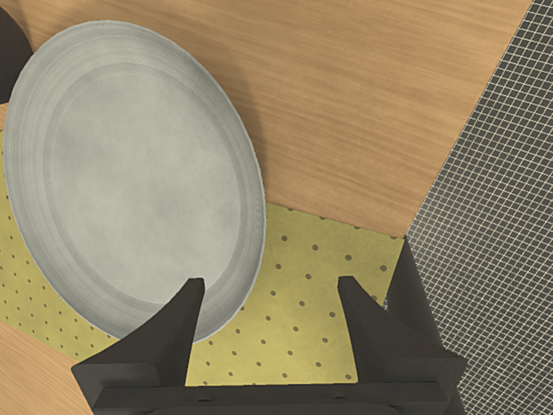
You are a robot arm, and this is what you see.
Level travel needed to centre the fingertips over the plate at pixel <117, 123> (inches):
6
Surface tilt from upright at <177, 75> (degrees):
61
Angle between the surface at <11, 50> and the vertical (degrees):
0
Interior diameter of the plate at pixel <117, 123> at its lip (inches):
10
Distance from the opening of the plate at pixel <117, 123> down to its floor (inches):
1
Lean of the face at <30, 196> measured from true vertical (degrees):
53
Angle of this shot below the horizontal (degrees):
67
